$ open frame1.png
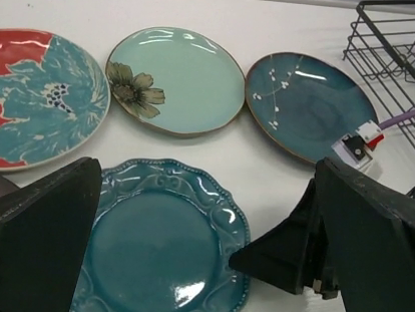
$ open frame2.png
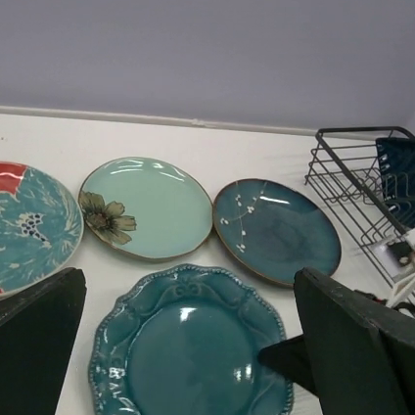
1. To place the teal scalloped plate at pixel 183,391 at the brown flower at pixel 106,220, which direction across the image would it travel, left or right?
left
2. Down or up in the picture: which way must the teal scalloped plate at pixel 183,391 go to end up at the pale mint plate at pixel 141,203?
up
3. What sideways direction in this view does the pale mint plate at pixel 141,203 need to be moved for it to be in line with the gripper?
right
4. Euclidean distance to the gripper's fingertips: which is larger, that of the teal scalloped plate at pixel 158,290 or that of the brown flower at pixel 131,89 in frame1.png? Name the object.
brown flower
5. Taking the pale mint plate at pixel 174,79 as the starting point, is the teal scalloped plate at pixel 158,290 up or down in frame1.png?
down
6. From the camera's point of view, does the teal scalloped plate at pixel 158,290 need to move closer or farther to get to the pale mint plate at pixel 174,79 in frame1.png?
farther
